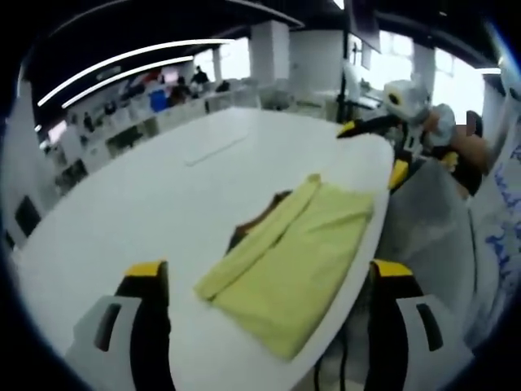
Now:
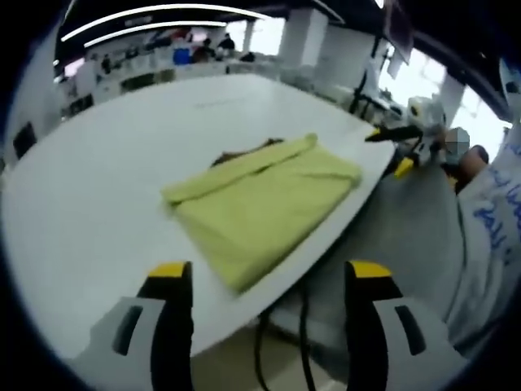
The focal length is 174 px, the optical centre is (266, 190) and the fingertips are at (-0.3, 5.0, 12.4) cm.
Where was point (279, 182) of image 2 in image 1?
[300, 246]
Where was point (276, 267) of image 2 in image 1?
[317, 328]
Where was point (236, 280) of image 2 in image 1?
[287, 351]
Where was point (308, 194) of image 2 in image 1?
[329, 248]
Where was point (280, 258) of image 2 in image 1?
[319, 319]
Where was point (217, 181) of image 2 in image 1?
[241, 265]
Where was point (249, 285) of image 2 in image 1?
[298, 350]
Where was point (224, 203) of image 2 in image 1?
[255, 286]
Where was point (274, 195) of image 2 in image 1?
[299, 261]
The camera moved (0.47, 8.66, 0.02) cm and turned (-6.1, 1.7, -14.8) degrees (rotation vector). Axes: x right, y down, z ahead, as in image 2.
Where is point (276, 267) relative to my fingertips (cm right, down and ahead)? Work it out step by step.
Same point in image 1: (317, 328)
Lens distortion: too large to triangulate
Depth by eye ≈ 19.5 cm
Right of the camera ≈ 1.1 cm
Down from the camera ≈ 9.3 cm
Offset = (right, down, depth) - fingertips = (1.1, 9.3, 19.5) - (-0.3, 5.0, 12.4) = (1.4, 4.3, 7.1) cm
Between the fingers? no
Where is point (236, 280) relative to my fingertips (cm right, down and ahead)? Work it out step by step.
Same point in image 1: (287, 351)
Lens distortion: too large to triangulate
Depth by eye ≈ 16.3 cm
Right of the camera ≈ -3.2 cm
Down from the camera ≈ 9.4 cm
Offset = (right, down, depth) - fingertips = (-3.2, 9.4, 16.3) - (-0.3, 5.0, 12.4) = (-2.9, 4.4, 3.9) cm
Between the fingers? no
